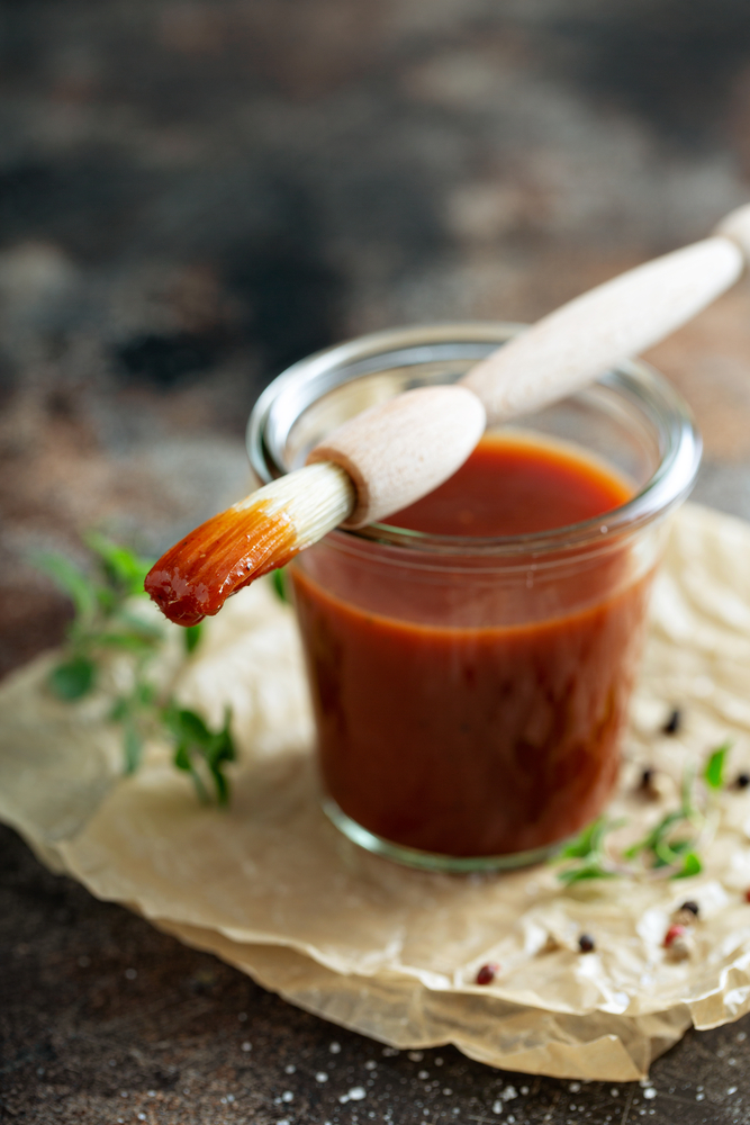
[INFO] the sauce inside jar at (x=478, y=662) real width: 0.06 meters.
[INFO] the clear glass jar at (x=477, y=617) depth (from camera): 0.31 meters.
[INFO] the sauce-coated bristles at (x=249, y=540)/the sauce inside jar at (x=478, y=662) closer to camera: The sauce-coated bristles.
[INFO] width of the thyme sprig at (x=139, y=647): 0.03 meters.
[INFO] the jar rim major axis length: 0.08 meters.
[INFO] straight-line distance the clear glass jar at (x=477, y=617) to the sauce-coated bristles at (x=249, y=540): 0.05 meters.
